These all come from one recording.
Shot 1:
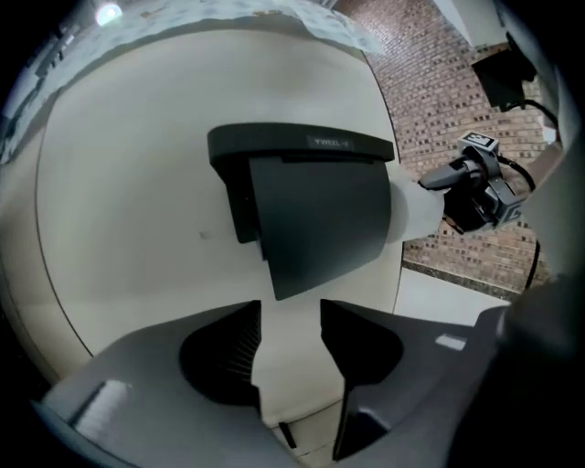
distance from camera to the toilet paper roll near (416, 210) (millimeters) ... 155
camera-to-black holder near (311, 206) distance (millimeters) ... 90
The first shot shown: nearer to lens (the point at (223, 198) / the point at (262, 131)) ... point at (262, 131)
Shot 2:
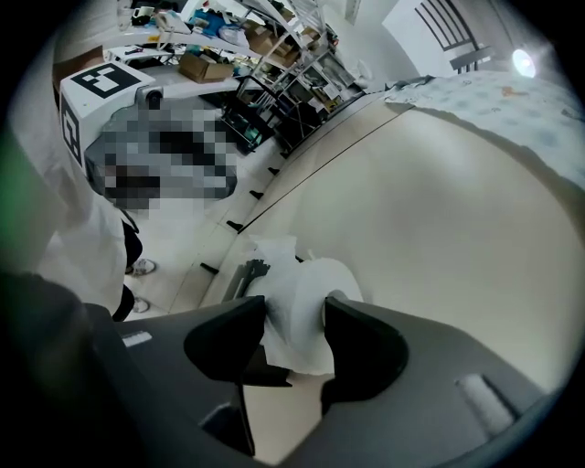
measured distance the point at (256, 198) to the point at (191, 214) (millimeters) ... 721
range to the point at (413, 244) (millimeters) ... 135
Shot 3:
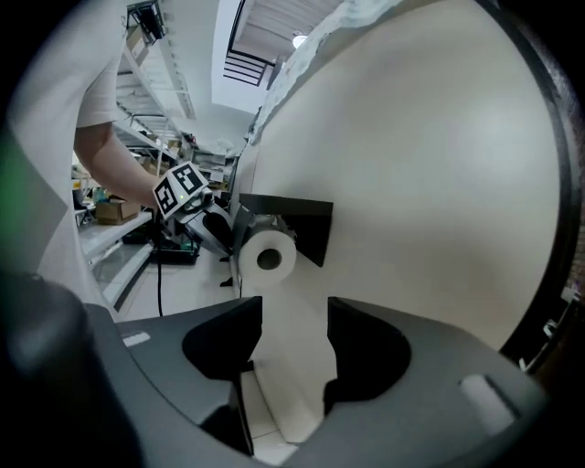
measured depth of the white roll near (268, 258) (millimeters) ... 205
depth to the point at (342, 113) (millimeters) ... 170
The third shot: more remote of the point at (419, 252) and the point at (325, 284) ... point at (325, 284)
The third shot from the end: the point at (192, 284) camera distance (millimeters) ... 160
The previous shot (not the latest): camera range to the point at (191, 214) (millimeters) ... 1022
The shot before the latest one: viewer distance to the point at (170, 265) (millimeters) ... 817
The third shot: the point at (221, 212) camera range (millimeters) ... 283
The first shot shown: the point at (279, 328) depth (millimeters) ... 216
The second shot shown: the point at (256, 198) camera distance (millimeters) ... 1534
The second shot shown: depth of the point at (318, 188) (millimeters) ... 461
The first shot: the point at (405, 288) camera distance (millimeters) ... 1543
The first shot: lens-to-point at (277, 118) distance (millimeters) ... 170
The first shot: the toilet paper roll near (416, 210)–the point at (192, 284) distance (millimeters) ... 334
